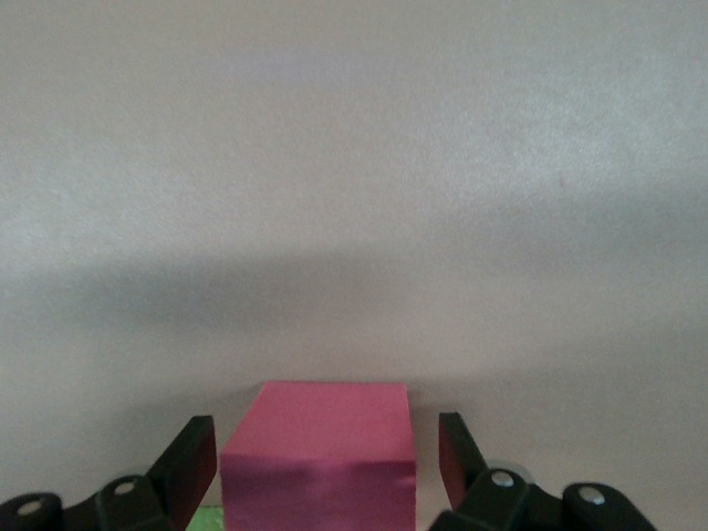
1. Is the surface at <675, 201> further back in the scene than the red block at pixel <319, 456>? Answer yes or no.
yes
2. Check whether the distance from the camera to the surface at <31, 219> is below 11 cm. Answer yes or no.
no
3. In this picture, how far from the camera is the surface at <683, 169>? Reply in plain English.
16.7 cm, roughly.
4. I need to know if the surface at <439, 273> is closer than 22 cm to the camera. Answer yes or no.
yes
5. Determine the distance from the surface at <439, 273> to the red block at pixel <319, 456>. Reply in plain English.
The distance is about 8.4 cm.
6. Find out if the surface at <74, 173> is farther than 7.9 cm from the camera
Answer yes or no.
yes
